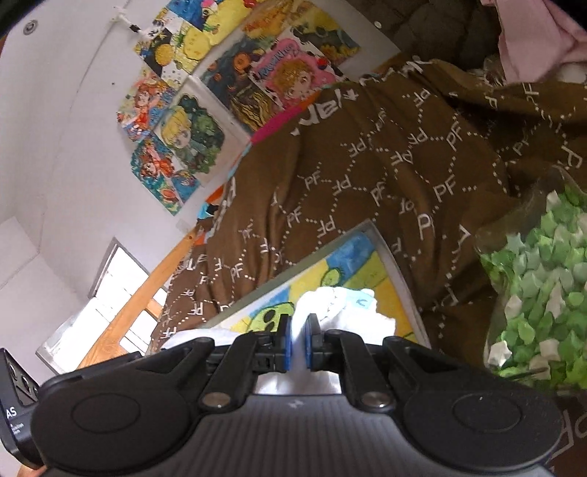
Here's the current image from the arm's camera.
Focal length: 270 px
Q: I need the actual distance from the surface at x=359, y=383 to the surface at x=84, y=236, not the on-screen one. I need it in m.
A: 2.019
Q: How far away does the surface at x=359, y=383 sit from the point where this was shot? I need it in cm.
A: 6.2
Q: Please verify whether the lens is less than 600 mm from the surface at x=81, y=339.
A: No.
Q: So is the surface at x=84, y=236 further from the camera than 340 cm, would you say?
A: No.
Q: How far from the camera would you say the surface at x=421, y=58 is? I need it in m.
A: 0.444
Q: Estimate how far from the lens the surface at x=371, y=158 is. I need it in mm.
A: 393
